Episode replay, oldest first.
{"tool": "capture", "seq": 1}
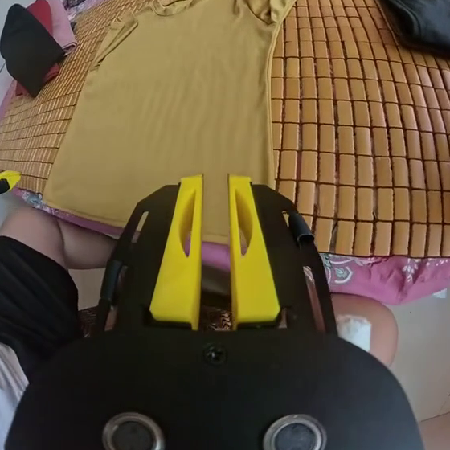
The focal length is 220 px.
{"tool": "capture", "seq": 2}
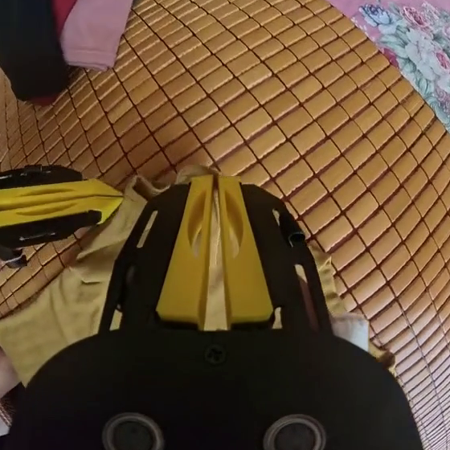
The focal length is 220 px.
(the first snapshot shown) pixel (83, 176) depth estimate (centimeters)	33.9
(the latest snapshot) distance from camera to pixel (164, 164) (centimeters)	20.5
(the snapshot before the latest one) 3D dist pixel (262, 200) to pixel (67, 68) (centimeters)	72.4
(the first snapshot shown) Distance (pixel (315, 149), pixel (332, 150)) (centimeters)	1.8
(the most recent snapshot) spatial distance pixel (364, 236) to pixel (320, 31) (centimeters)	23.1
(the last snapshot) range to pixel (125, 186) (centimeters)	21.0
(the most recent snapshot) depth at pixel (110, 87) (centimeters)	20.9
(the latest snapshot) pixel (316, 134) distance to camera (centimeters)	19.0
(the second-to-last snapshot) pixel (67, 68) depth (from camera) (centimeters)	44.3
